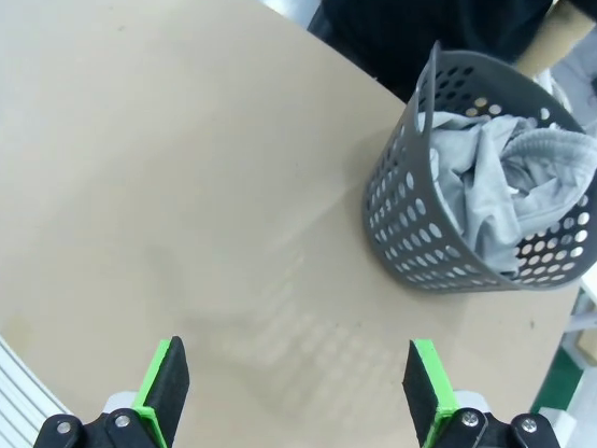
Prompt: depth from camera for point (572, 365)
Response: Close to 113.8 cm.

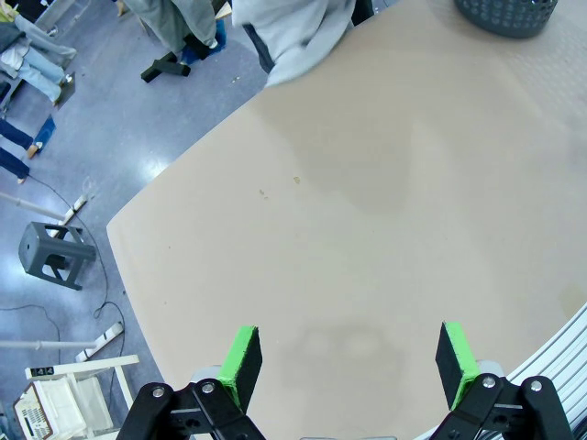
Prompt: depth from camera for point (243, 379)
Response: Close to 10.5 cm.

